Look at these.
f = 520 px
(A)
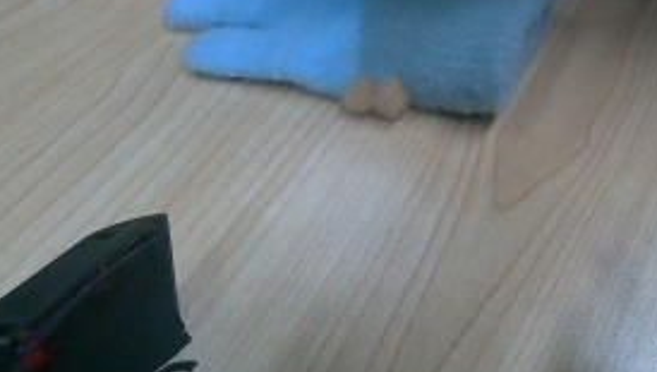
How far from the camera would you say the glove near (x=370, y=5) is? The camera sees the glove near (x=370, y=5) at a depth of 16.3 centimetres.
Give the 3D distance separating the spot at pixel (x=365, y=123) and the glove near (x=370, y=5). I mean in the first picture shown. Measured in 3D, the distance from the spot at pixel (x=365, y=123) to the glove near (x=370, y=5) is 3.8 centimetres.
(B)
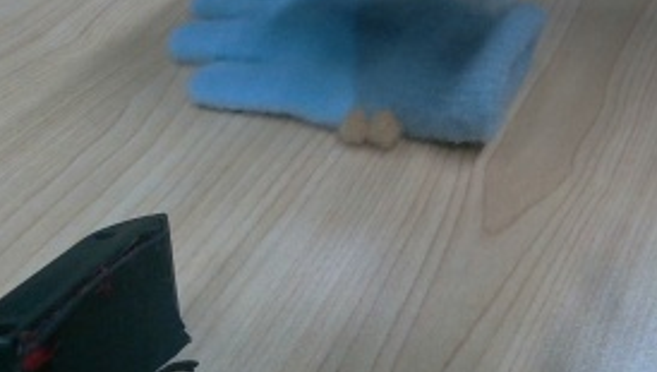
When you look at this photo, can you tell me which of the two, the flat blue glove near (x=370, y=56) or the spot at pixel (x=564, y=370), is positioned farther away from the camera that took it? As for the flat blue glove near (x=370, y=56) and the spot at pixel (x=564, y=370), the farther away is the flat blue glove near (x=370, y=56).
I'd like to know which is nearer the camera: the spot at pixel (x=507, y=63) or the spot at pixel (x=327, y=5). Between the spot at pixel (x=507, y=63) and the spot at pixel (x=327, y=5), the one that comes first in depth is the spot at pixel (x=507, y=63).
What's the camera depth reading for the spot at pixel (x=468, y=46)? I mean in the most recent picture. The range from the camera to the spot at pixel (x=468, y=46) is 16.1 centimetres.
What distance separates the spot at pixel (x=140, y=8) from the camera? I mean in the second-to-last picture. The spot at pixel (x=140, y=8) is at a depth of 20.3 centimetres.
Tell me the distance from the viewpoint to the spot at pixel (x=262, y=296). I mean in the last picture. The camera sees the spot at pixel (x=262, y=296) at a depth of 13.6 centimetres.
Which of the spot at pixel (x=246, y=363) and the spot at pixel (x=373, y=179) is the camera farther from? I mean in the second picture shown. Between the spot at pixel (x=246, y=363) and the spot at pixel (x=373, y=179), the object deeper in the scene is the spot at pixel (x=373, y=179).
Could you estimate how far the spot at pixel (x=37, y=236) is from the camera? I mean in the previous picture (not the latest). Looking through the camera, the spot at pixel (x=37, y=236) is about 14.7 centimetres away.
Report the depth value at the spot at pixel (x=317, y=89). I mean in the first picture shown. The depth of the spot at pixel (x=317, y=89) is 16.1 centimetres.
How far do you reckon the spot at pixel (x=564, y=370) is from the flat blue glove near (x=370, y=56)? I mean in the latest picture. The estimated distance from the flat blue glove near (x=370, y=56) to the spot at pixel (x=564, y=370) is 10.9 centimetres.
